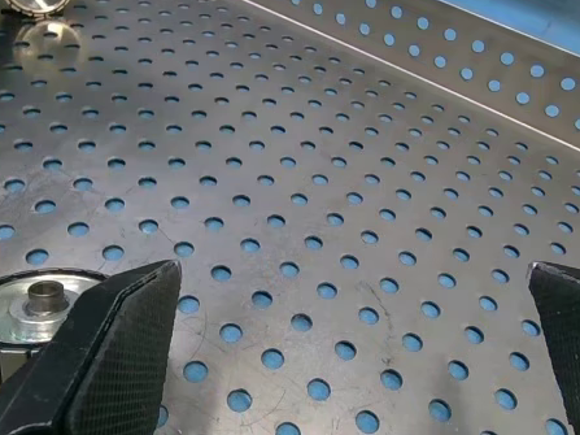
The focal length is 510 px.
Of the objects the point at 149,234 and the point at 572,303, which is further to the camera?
the point at 149,234

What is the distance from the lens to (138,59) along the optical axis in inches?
9.43

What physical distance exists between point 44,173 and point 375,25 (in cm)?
18.6

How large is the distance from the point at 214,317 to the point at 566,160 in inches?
7.42

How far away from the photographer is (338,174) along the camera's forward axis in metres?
0.204

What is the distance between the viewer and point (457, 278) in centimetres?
17.5

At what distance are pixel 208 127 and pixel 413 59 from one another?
12.7 centimetres

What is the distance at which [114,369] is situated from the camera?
6.8 centimetres

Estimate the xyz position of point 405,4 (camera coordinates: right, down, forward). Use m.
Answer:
(0.059, -0.108, 0.262)

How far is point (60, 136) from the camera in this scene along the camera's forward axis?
0.627ft

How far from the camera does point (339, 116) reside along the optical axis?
236 millimetres

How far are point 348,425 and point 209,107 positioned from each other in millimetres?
144

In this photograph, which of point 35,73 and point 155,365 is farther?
point 35,73

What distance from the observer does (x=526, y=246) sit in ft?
0.630

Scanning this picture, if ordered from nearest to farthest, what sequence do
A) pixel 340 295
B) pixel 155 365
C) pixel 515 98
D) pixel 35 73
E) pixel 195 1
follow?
pixel 155 365 < pixel 340 295 < pixel 35 73 < pixel 515 98 < pixel 195 1

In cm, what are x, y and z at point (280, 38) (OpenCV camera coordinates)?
(-0.5, -9.7, 27.9)

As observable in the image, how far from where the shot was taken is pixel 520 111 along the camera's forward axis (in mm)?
257

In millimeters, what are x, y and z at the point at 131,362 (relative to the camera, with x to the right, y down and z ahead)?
(-23, 21, 74)

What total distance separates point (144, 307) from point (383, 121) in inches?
7.11

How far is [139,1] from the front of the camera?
0.281 metres

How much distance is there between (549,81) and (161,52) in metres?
0.187

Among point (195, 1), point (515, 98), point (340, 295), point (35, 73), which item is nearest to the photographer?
point (340, 295)

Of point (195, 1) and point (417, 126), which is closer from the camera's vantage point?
point (417, 126)
